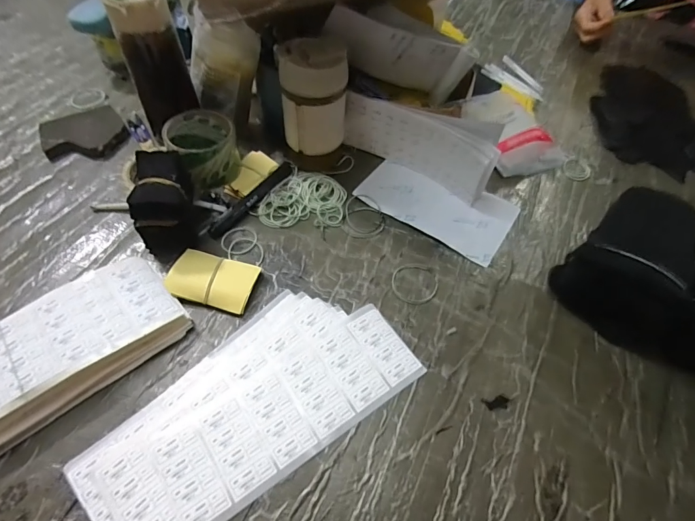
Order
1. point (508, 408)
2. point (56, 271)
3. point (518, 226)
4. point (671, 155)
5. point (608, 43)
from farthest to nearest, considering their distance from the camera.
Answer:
point (608, 43), point (671, 155), point (518, 226), point (56, 271), point (508, 408)

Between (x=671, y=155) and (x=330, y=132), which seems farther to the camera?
(x=671, y=155)

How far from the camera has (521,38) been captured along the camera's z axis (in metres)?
0.78

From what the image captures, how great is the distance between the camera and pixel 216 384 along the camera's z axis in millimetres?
394

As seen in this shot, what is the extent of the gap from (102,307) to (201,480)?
191 millimetres

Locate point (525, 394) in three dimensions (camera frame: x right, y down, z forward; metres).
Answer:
(0.180, 0.135, 0.406)

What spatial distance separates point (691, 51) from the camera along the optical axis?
757 millimetres

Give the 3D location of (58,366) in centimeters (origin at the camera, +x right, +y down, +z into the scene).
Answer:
(-25.8, 9.5, 36.0)

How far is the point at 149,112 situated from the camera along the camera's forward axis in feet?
1.74

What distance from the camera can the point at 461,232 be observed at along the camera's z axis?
0.52 metres

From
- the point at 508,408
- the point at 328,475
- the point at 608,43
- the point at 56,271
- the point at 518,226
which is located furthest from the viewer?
the point at 608,43

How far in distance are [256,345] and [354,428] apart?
0.423 feet

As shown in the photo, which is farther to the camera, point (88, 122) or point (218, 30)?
point (88, 122)

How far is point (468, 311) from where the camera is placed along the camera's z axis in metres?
0.46

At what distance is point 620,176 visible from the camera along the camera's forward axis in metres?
0.59

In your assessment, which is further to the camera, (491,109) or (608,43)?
(608,43)

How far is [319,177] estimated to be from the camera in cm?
54.9

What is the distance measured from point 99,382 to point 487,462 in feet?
1.21

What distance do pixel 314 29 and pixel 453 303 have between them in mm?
372

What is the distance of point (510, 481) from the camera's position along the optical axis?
0.36 metres

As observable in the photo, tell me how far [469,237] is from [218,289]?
1.026ft

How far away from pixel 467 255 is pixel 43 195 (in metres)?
0.55

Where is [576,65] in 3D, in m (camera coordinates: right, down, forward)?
(0.419, -0.357, 0.737)
